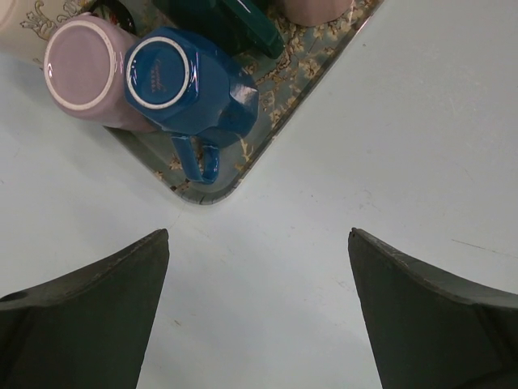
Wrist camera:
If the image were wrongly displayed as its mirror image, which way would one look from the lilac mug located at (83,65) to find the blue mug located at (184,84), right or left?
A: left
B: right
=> A: left
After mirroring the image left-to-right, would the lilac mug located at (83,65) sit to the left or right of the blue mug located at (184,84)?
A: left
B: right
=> B: right
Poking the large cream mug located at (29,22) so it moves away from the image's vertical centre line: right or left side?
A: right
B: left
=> A: right
